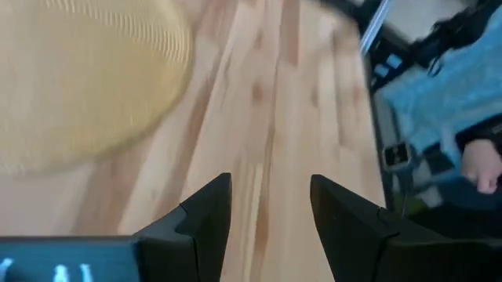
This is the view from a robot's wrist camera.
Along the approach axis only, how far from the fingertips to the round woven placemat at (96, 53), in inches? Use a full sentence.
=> The along-axis distance from the fingertips to the round woven placemat at (96, 53) works out to 7.4 in.
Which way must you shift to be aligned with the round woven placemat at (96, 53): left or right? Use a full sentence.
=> With the gripper as reference, the round woven placemat at (96, 53) sits to the left.
